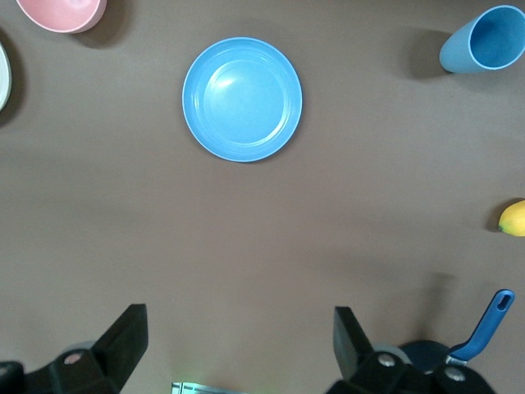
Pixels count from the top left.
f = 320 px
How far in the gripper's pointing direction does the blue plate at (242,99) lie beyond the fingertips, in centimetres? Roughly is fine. 40 centimetres along the approach axis.
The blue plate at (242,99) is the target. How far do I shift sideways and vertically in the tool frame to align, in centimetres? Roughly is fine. Shift 2 centimetres to the left and 18 centimetres up.
